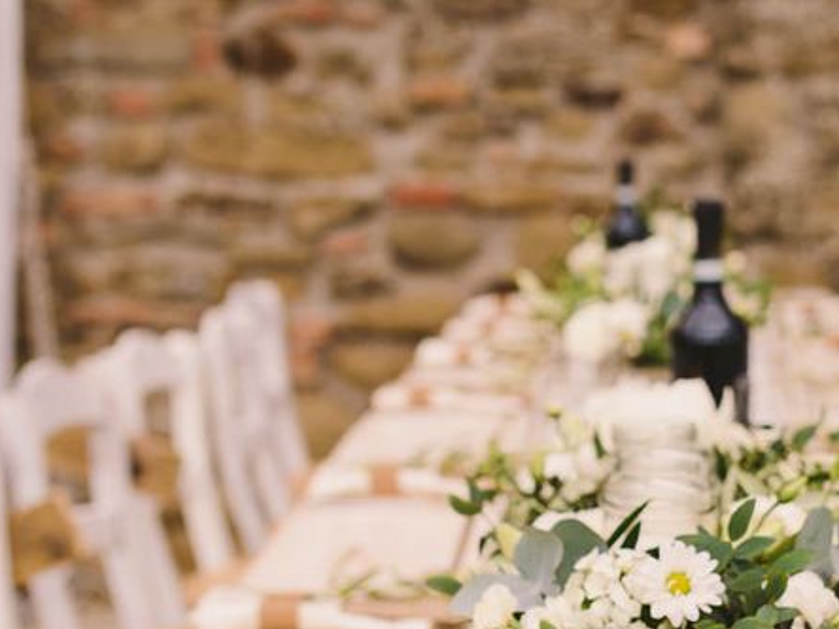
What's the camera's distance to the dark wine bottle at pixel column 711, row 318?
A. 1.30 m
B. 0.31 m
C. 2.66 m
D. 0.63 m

C

